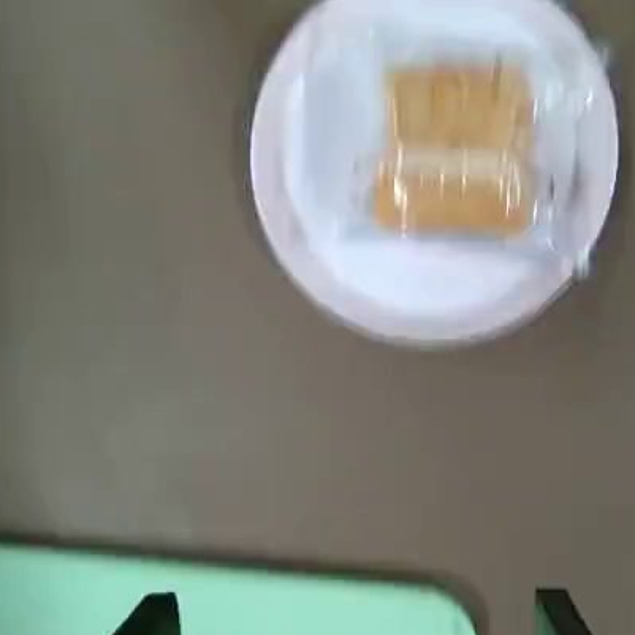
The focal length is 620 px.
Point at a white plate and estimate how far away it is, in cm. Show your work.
Pixel: (403, 293)
Edge pixels: (252, 171), (615, 171)
Apparent size = 615 − 252 = 363 px
Real size ≈ 18.5 cm
Depth = focal length × real size / apparent size = 620 × 18.5 / 363 = 31.6 cm
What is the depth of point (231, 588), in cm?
36.1
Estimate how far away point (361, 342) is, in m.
0.341
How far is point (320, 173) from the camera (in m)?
0.326
